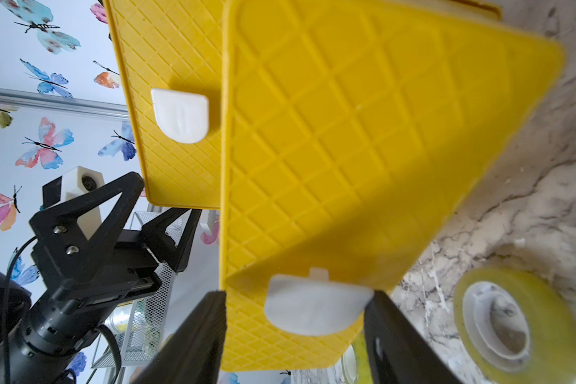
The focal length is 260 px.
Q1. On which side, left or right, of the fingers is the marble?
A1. Right.

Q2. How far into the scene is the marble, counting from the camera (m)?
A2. 0.119m.

